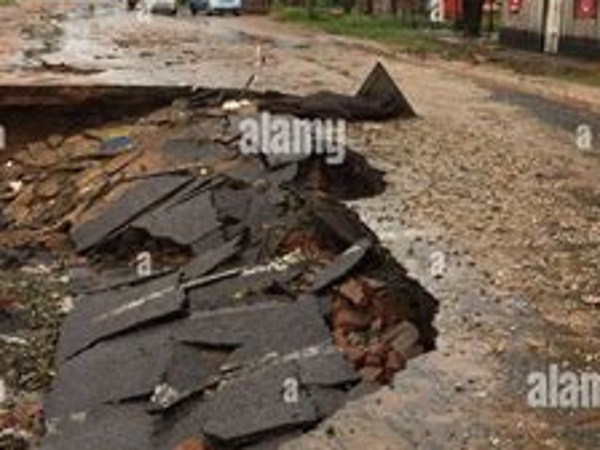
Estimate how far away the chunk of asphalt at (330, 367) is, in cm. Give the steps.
Endpoints: (294, 368), (355, 368)
True size ≈ 31.8 cm
Size in the image = 355 − 294 = 61 px
Focal length ≈ 1120 px
Depth = focal length × true size ÷ size in the image = 1120 × 31.8 ÷ 61 = 583.9 cm
